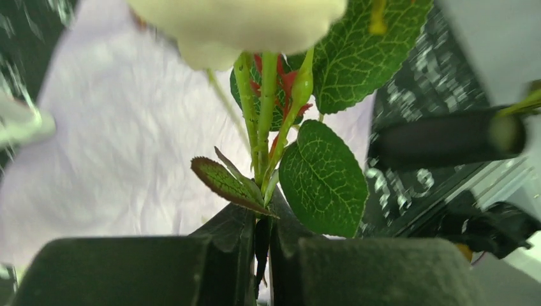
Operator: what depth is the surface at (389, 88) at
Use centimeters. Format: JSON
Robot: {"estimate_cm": 56.6}
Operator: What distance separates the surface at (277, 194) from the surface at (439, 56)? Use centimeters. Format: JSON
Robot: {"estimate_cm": 66.8}
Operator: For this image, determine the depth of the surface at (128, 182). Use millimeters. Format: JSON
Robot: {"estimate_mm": 415}
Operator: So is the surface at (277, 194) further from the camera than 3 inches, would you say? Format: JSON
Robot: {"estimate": true}
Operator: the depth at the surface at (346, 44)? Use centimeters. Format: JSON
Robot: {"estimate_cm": 8.5}
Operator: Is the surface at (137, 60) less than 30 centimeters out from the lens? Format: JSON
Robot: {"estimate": false}
